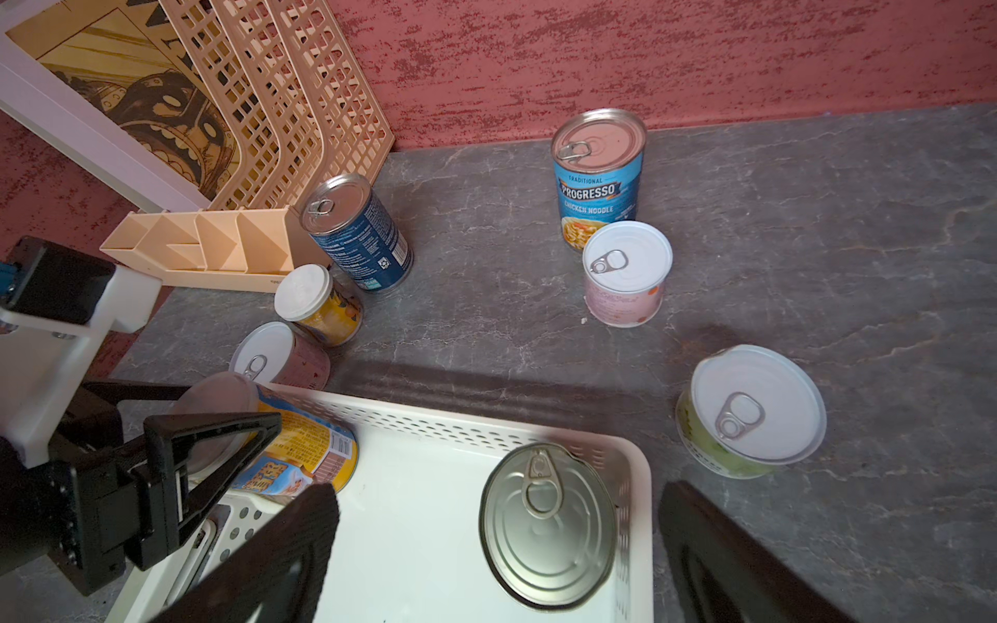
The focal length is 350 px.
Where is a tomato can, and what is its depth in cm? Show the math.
Location: (547, 540)
Edges: (479, 526), (617, 526)
Size in pixels = 617 - 479 = 138 px
True size ≈ 7.4 cm
Depth = focal length · true size / size in pixels = 350 · 7.4 / 138 = 18.8 cm
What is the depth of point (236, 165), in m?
0.544
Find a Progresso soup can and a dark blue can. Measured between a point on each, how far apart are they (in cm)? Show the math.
Progresso soup can: pixel (598, 178), depth ≈ 31.1 cm
Dark blue can: pixel (361, 242), depth ≈ 38.5 cm
Gap in the image plane ≈ 24.2 cm
Depth gap = 38.5 - 31.1 = 7.4 cm
Total distance = √(gap in the image plane² + depth gap²) = √(24.2² + 7.4²) = 25.3 cm
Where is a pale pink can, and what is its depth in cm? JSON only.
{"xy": [627, 274], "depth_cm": 30.6}
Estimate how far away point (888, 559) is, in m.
0.224
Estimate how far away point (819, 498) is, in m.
0.247
